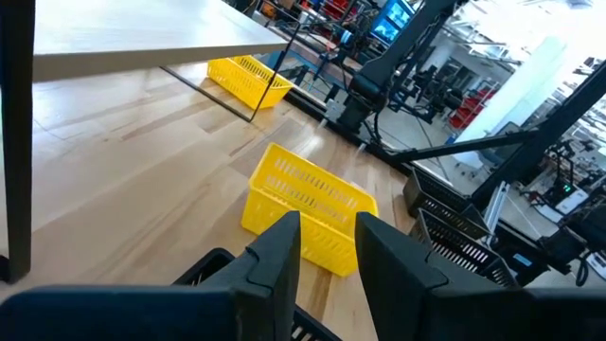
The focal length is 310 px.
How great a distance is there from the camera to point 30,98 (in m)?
0.124

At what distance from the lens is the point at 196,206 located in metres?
0.315

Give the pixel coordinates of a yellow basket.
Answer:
(305, 207)

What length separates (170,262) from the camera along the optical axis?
0.250 meters

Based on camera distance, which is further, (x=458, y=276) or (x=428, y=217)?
(x=428, y=217)

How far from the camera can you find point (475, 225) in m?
0.572

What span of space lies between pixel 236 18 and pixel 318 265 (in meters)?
0.338

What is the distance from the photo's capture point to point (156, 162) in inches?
13.24

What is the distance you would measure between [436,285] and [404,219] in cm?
52.0

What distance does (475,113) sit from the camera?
320.9 cm

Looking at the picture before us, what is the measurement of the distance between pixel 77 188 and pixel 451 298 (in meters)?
0.302

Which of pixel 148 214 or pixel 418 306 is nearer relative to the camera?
pixel 418 306

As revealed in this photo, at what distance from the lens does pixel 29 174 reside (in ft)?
0.475

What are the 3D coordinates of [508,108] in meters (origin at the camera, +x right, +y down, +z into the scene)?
(2.054, -0.654, 3.063)

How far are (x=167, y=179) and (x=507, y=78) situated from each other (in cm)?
363.2

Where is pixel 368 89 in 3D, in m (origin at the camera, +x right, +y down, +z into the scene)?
(0.143, -0.189, 0.691)

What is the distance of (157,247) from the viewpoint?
255 mm

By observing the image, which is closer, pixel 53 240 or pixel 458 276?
pixel 458 276
